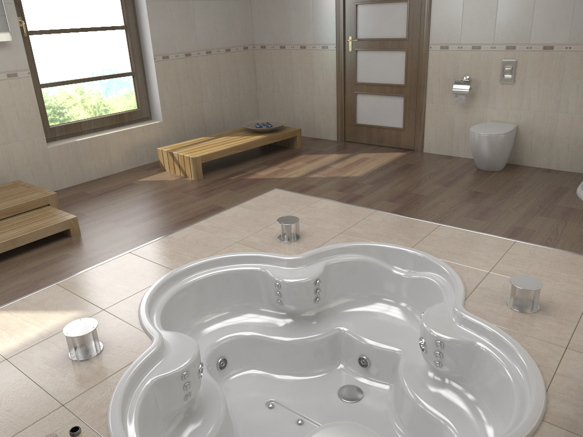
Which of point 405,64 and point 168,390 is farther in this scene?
point 405,64

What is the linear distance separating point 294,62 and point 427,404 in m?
4.44

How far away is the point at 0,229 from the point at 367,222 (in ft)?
8.26

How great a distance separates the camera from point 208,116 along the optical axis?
19.2 ft

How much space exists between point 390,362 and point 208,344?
107 cm

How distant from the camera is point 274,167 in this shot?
4980 millimetres

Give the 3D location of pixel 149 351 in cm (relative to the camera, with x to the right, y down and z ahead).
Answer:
(-64, 60, 228)

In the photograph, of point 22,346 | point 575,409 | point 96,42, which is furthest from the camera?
point 96,42

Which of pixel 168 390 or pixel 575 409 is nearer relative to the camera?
pixel 575 409

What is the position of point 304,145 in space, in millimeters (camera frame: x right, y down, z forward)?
(146, -825, 5736)

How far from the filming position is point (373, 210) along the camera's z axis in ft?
12.4

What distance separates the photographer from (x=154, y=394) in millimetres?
2214

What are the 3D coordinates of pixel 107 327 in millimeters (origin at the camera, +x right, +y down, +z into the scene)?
(-911, 541, 2506)

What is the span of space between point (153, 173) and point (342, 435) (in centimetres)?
371

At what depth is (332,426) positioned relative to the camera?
190cm

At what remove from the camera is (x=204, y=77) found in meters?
5.69

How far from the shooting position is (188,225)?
145 inches

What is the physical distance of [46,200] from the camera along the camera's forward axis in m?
3.80

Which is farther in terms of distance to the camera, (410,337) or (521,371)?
(410,337)

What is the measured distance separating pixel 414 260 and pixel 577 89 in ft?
7.80

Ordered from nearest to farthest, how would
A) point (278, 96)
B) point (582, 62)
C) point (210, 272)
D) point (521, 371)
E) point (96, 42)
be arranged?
point (521, 371) < point (210, 272) < point (582, 62) < point (96, 42) < point (278, 96)

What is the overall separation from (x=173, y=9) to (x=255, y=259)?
3306 millimetres

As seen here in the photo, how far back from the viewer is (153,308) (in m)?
2.74
